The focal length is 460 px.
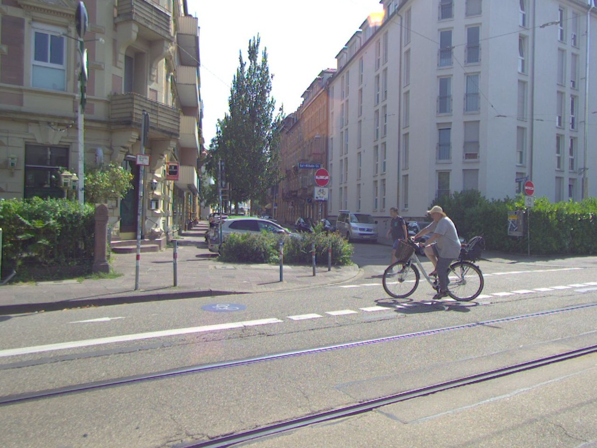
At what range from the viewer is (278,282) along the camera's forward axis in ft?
34.2

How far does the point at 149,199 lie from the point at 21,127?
5.05 meters

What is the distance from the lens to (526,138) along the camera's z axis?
2883cm

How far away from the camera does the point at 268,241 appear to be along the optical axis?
14.7 metres

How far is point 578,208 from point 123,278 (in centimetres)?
1975

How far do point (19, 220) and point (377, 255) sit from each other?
42.2 ft

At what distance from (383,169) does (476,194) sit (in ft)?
29.2

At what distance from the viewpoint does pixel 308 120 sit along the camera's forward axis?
59.5 meters

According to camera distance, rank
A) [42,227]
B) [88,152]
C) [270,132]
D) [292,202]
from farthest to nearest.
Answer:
[292,202] > [270,132] > [88,152] > [42,227]

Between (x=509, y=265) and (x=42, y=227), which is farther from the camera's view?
(x=509, y=265)

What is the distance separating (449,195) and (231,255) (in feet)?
55.5

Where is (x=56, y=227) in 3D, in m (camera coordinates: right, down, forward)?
(-5.04, 0.08, 9.41)

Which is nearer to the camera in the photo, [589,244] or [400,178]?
[589,244]

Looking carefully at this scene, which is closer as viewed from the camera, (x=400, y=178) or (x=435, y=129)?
(x=435, y=129)

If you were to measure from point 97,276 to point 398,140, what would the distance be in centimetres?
2545

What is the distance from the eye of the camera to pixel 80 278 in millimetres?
9518

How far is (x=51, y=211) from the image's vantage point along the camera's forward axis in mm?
9612

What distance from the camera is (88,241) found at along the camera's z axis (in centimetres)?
998

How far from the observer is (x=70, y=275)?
31.9 feet

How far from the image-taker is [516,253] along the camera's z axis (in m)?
19.5

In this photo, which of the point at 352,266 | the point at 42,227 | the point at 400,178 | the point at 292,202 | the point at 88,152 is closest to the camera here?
the point at 42,227

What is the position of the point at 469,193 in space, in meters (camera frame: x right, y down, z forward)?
(8.95, -1.53, 24.33)

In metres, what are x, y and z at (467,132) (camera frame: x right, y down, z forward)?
(9.84, -5.13, 26.98)
